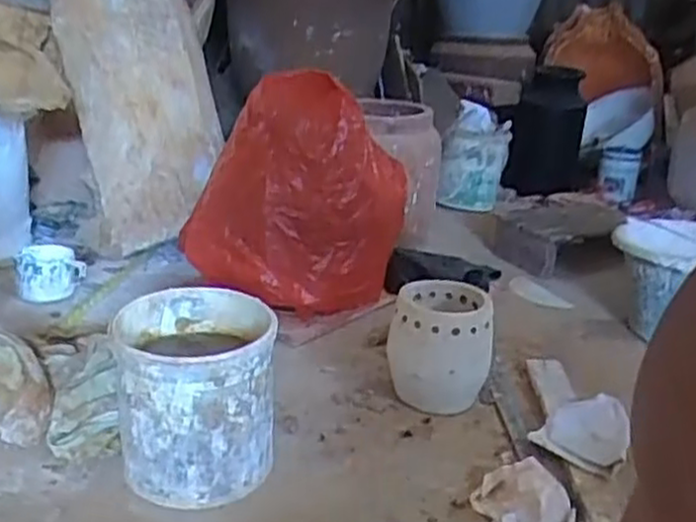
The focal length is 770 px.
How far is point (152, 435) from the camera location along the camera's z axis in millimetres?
775

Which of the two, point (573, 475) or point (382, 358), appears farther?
point (382, 358)

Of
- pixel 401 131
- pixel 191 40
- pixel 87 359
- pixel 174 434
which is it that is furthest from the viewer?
pixel 191 40

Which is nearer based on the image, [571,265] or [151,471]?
[151,471]

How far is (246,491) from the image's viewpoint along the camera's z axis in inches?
32.34

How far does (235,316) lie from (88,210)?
0.832 m

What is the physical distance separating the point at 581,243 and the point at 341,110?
2.064ft

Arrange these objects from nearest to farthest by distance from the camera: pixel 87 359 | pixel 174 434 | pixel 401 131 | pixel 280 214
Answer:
pixel 174 434
pixel 87 359
pixel 280 214
pixel 401 131

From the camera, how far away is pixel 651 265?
1151 mm

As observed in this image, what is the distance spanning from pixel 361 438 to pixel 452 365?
14.4cm

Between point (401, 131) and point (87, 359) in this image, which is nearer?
point (87, 359)

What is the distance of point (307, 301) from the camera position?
1.161m

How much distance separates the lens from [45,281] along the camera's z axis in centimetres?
123.2

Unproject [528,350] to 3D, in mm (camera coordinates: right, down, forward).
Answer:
(275, 137, 1186)

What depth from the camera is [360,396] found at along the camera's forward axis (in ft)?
3.320

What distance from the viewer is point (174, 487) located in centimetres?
79.1

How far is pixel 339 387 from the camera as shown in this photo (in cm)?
103.5

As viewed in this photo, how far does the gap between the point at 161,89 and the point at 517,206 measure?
33.29 inches

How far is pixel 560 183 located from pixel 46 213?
1249mm

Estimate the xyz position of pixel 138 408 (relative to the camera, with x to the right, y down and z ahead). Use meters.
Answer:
(-0.213, 0.151, 0.771)

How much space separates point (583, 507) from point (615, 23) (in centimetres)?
174.2

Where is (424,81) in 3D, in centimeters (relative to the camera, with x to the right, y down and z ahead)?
(20.0, -47.0, 201.9)

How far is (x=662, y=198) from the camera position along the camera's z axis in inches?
72.78
